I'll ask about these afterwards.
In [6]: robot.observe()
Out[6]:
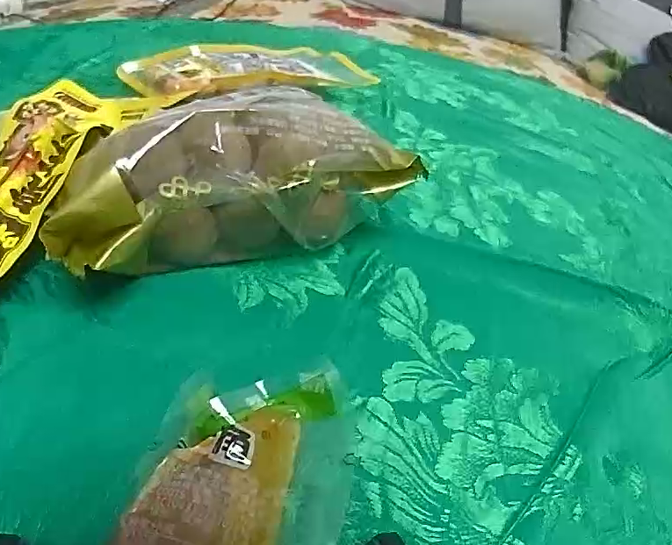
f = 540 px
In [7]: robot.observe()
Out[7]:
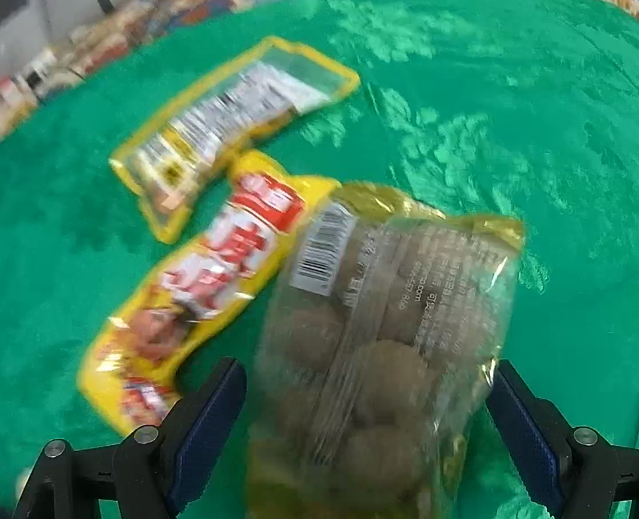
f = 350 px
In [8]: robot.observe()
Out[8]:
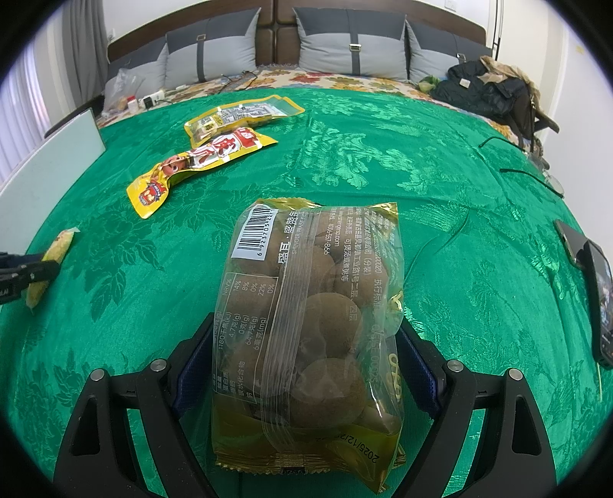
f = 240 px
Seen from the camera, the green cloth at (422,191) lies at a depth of 18.9 cm.
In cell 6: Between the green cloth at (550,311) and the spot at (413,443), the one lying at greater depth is the green cloth at (550,311).
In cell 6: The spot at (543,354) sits 18.7 cm from the camera.
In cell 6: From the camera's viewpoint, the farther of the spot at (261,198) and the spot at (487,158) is the spot at (487,158).
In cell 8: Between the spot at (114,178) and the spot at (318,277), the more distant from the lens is the spot at (114,178).
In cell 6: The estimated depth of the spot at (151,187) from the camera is 15.6 cm.
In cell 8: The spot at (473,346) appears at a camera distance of 10.5 cm.
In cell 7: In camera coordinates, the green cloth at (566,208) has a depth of 15.3 cm.
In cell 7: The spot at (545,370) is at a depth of 12.2 cm.
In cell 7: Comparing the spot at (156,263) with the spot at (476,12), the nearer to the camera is the spot at (156,263).
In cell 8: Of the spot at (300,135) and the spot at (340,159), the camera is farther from the spot at (300,135).
